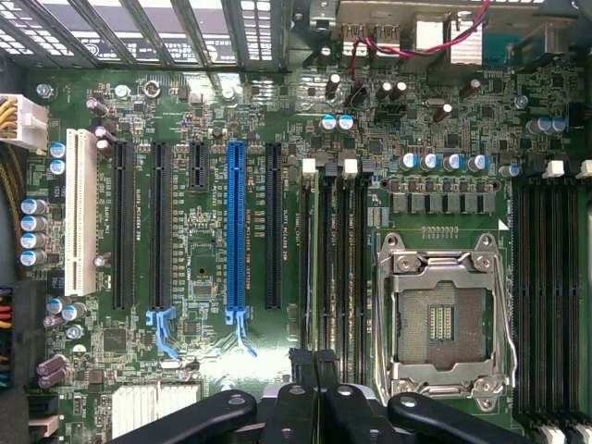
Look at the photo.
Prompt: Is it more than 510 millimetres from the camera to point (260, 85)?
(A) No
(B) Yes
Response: A

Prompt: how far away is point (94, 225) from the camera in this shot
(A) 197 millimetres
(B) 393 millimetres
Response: A

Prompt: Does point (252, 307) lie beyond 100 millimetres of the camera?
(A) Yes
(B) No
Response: A

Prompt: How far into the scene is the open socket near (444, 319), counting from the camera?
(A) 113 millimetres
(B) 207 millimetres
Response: B

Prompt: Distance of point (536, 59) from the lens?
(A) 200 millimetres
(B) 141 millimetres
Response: A

